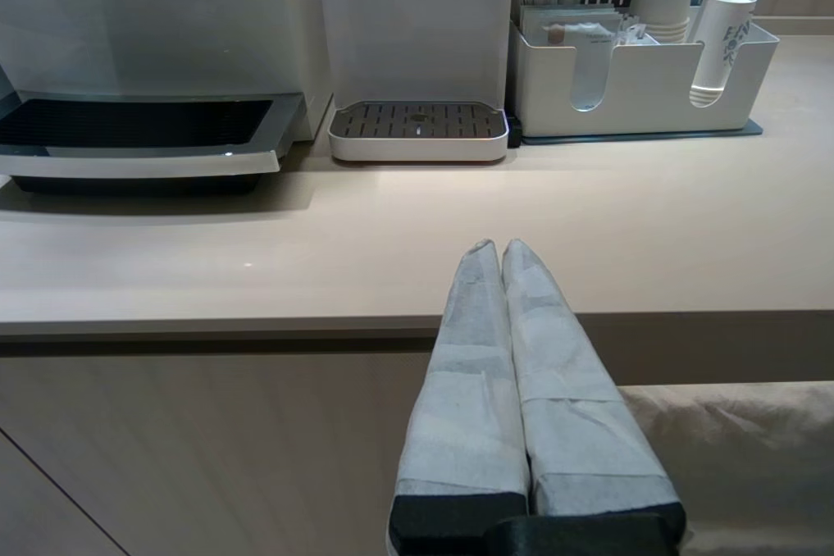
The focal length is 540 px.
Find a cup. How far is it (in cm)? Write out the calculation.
Position in the image: (721, 25)
Opposite edges: (690, 30), (737, 50)
Span in the image = sqrt((737 - 690)**2 + (50 - 30)**2) = 51 px
Physical span ~ 5.3 cm
Distance from the camera = focal length * physical span / span in the image = 540 * 5.3 / 51 = 56.1 cm
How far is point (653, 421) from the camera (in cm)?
72.5
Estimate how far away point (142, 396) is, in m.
0.44
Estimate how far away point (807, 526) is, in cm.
76.8
